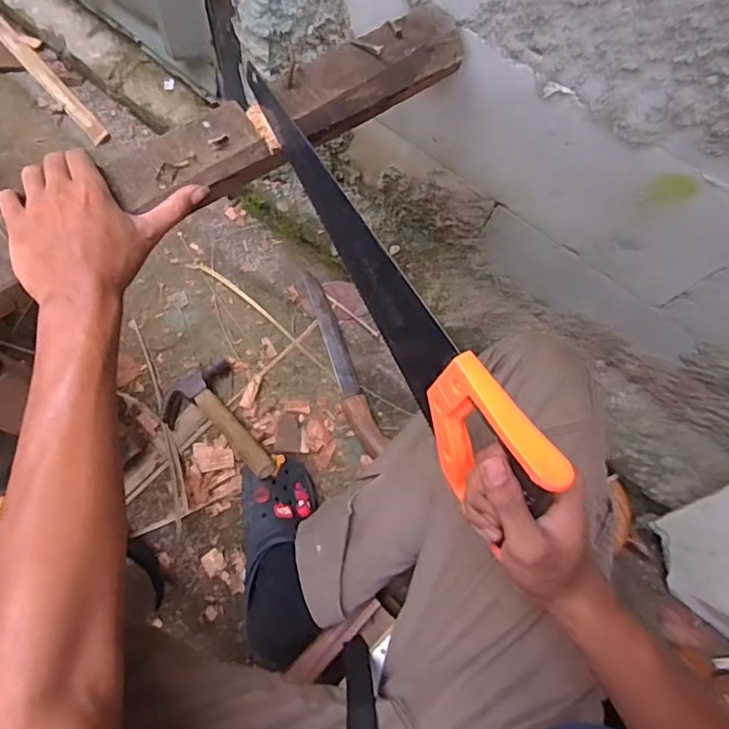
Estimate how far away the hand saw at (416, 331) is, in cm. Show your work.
Opposite edges: (242, 71), (573, 485)
Physical span ≈ 40.3 cm
Apparent span = √((573 − 242)² + (485 − 71)²) = 530 px
Focal length ≈ 560 px
Distance = focal length × physical span ÷ apparent span = 560 × 40.3 ÷ 530 = 42.6 cm
